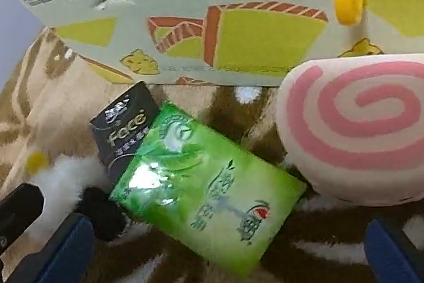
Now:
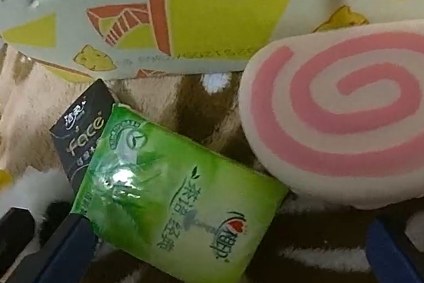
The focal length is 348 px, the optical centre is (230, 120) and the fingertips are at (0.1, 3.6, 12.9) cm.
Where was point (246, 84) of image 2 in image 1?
[282, 93]
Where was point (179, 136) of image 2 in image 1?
[219, 134]
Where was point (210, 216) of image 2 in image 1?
[240, 203]
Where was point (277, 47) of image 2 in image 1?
[310, 66]
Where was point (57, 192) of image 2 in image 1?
[92, 178]
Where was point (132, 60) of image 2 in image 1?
[176, 67]
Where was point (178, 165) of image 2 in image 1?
[218, 157]
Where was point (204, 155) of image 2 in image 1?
[239, 150]
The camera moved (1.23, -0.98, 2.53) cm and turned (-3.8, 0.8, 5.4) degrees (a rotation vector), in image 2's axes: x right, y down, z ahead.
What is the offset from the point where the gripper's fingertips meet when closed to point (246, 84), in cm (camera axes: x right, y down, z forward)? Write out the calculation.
Same point in image 1: (282, 93)
Lens distortion: small
With the camera's turn undone = (282, 93) rotated by (3.8, -0.8, -5.4) degrees = (274, 65)
Shift in x = 274 - 246 = 28 px
Pixels from centre = 274 - 230 = 44 px
Depth = (focal length * move right - pixels from centre * move ahead) / shift = (348 * 1.23 - 44 * 2.53) / 28 = (428.04 - 111.32) / 28 = 316.72 / 28 = 11.3 cm
Right of the camera = (x - centre x) * depth / focal length = (246 - 230) * 11.3 / 348 = 0.5 cm
Down from the camera = (y - centre y) * depth / focal length = (84 - 120) * 11.3 / 348 = -1.2 cm
From the fingertips = (right, down, depth) - fingertips = (0.5, -1.2, 11.3) - (0.1, 3.6, 12.9) = (0.4, -4.8, -1.6) cm
Between the fingers? no
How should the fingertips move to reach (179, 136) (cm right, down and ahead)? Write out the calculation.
Same point in image 1: (219, 134)
Lens distortion: small
With the camera's turn undone = (219, 134) rotated by (3.8, -0.8, -5.4) degrees = (214, 112)
Shift in x = 214 - 179 = 35 px
Pixels from centre = 214 - 230 = -16 px
Depth = (focal length * move right - pixels from centre * move ahead) / shift = (348 * 1.23 - (-16) * 2.53) / 35 = (428.04 - (-40.48)) / 35 = 468.52 / 35 = 13.4 cm
Right of the camera = (x - centre x) * depth / focal length = (179 - 230) * 13.4 / 348 = -2.0 cm
Down from the camera = (y - centre y) * depth / focal length = (136 - 120) * 13.4 / 348 = 0.6 cm
From the fingertips = (right, down, depth) - fingertips = (-2.0, 0.6, 13.4) - (0.1, 3.6, 12.9) = (-2.1, -3.0, 0.5) cm
Between the fingers? no
